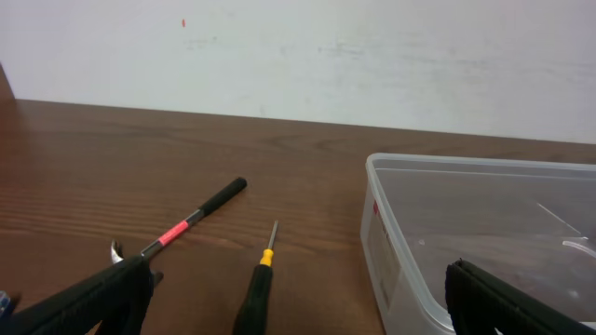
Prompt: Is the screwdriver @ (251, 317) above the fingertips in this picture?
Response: no

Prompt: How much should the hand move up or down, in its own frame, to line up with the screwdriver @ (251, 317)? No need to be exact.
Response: down by 15 centimetres

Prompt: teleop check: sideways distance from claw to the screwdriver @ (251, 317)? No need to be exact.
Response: left by 4 centimetres

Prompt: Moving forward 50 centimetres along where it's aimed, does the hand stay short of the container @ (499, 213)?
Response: no

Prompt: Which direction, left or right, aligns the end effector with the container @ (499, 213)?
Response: right

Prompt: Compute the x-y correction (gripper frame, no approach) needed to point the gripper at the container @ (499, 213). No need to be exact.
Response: right by 24 centimetres, down by 13 centimetres

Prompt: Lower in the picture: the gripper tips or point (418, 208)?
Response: the gripper tips

